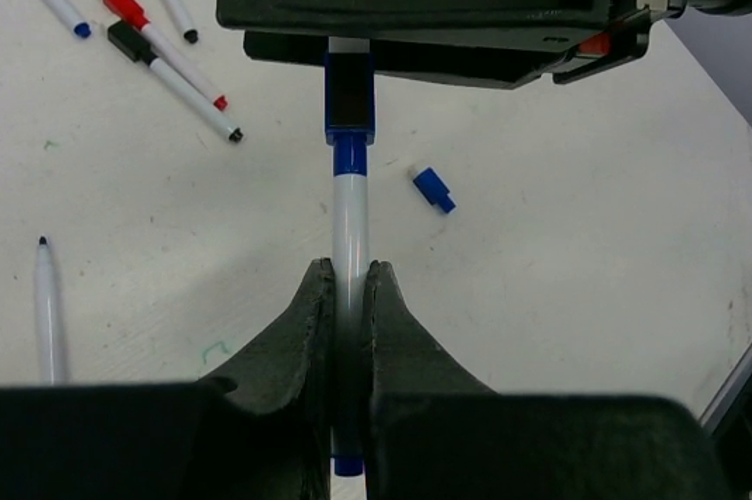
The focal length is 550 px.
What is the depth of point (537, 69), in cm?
15.0
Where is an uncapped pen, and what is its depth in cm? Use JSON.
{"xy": [48, 312], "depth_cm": 26.6}
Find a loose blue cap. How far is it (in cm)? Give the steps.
Pixel: (433, 190)
Endpoints: (420, 173), (451, 211)
Size in pixels = sqrt((451 - 420)^2 + (211 - 173)^2) = 49 px
Actual size: about 3.4 cm
Depth = focal length * actual size / size in pixels = 550 * 3.4 / 49 = 38.2 cm
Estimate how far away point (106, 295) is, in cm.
28.2
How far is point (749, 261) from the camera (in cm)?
48.4
